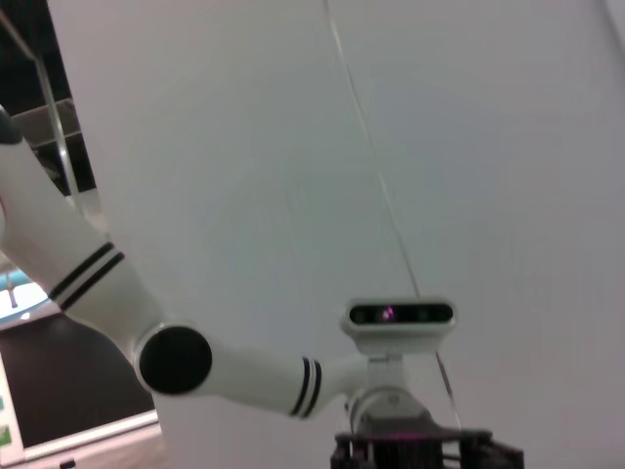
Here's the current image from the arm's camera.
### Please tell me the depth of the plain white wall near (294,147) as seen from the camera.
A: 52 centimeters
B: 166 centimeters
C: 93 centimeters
C

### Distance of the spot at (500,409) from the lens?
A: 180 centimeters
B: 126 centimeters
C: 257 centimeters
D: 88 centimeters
D

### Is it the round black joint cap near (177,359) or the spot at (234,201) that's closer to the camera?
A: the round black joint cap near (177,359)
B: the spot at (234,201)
A

